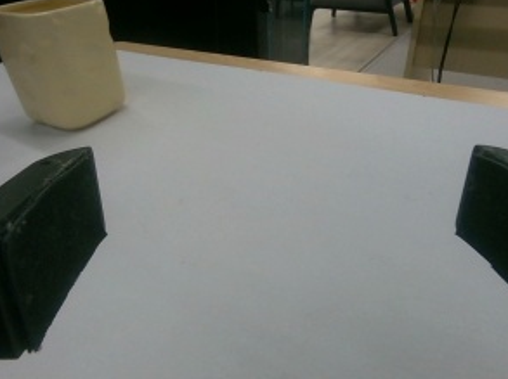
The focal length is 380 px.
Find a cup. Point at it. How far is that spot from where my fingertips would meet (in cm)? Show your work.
Where the fingertips would meet: at (282, 193), depth ≈ 11.2 cm
Cup: at (49, 30), depth ≈ 31.6 cm
Forward = object depth - fingertip depth = 31.6 - 11.2 = 20.4 cm
Right of the fingertips ≈ -18.0 cm
Down from the fingertips ≈ -12.5 cm
Distance = sqrt(forward^2 + right^2 + down^2) = sqrt(20.4^2 + (-18.0)^2 + (-12.5)^2) = 29.9 cm
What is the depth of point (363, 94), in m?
0.411
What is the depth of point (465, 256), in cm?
20.8
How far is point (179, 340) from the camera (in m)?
0.178
